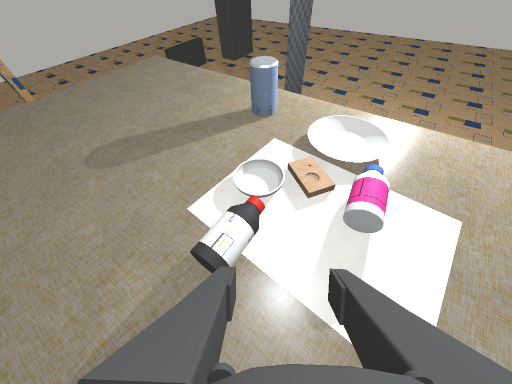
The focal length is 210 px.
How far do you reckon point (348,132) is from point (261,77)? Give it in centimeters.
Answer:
23.5 cm.
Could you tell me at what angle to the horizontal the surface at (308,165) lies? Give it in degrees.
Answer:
0 deg.
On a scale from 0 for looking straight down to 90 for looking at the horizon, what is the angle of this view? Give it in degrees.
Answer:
40 deg.
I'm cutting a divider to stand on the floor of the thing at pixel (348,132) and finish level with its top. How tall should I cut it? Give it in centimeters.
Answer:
2.0 cm.
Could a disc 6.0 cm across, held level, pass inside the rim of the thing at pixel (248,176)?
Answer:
Yep.
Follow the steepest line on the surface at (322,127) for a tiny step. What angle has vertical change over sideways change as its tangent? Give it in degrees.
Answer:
31 deg.
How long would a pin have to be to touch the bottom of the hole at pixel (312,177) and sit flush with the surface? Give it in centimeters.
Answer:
0.3 cm.
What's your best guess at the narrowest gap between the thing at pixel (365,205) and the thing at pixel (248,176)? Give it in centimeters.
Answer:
10.8 cm.
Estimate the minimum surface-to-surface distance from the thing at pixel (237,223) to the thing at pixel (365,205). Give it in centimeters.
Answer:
11.8 cm.
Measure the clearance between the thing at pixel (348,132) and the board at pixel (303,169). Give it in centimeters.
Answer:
1.6 cm.
